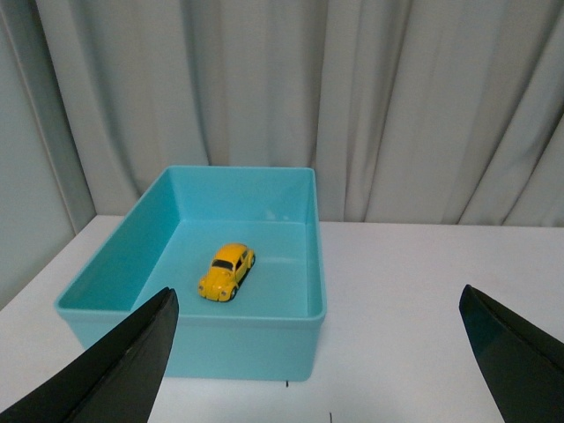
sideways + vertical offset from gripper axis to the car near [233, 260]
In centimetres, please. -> Left by 6.7 centimetres; down by 19.5 centimetres
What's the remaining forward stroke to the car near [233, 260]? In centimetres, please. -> Around 27.3 centimetres
